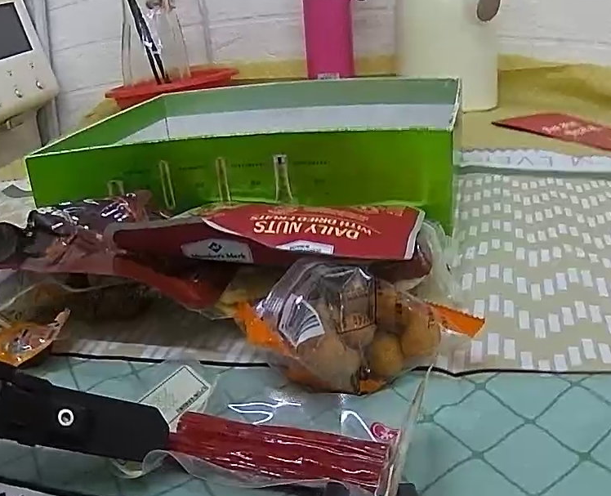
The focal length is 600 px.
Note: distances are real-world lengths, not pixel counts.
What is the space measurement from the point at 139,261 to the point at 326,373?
0.348 feet

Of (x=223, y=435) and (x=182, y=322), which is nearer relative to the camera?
(x=223, y=435)

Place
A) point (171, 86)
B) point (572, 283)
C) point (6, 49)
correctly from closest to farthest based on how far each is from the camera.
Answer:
point (572, 283) < point (171, 86) < point (6, 49)

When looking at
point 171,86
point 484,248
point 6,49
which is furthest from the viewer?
point 6,49

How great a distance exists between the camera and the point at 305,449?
0.508ft

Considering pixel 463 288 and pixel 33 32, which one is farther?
pixel 33 32

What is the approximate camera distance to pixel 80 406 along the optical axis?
0.128 meters

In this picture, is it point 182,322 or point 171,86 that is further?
point 171,86

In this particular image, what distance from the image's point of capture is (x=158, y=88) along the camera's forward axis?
738mm

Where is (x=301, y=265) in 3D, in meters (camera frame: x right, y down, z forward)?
(-0.002, 0.006, 0.230)

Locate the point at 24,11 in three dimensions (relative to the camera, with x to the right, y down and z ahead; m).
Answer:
(-0.474, -0.409, 0.894)

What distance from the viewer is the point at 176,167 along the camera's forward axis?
35.4cm

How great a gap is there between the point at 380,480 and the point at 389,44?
771 mm

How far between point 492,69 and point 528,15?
127mm

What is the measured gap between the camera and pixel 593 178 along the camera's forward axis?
0.436 meters

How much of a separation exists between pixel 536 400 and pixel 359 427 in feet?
0.216

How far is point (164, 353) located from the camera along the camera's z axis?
263 millimetres

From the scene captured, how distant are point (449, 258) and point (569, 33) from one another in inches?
23.99

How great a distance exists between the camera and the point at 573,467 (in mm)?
170

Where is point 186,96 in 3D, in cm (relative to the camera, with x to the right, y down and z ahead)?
(-11.2, -14.4, 55.5)

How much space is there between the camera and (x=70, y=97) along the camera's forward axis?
3.204ft

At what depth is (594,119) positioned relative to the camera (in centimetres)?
65.8

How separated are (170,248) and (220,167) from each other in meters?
0.098
